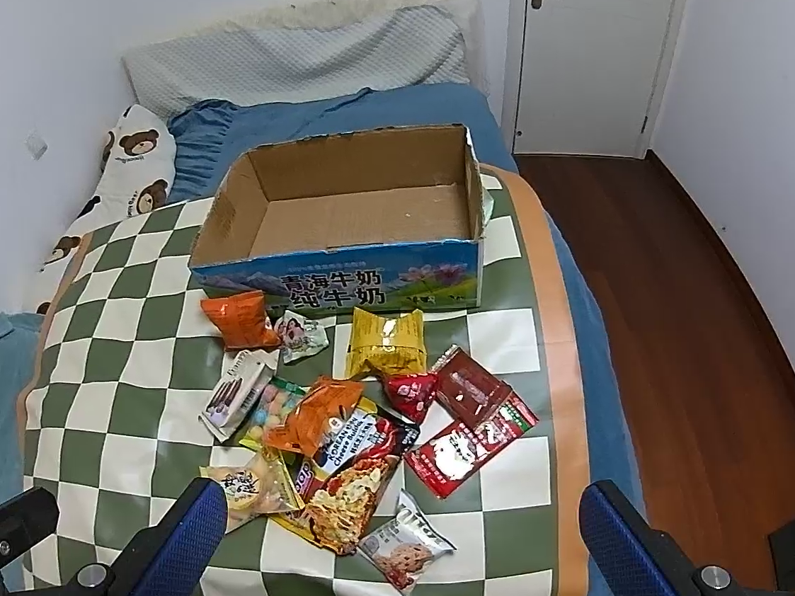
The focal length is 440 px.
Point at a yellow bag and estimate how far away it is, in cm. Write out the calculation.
Pixel: (388, 342)
Edges: (349, 342), (424, 342)
Span in pixels = 424 - 349 = 75 px
Actual span ≈ 8.1 cm
Depth = focal length × actual span / span in pixels = 440 × 8.1 / 75 = 47.5 cm
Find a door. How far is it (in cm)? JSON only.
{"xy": [602, 6], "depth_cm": 129.7}
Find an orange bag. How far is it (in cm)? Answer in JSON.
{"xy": [243, 321], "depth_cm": 47.3}
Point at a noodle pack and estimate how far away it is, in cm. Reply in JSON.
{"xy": [352, 480], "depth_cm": 41.2}
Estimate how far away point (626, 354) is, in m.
1.364
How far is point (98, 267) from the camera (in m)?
0.622
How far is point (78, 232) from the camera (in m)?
1.091
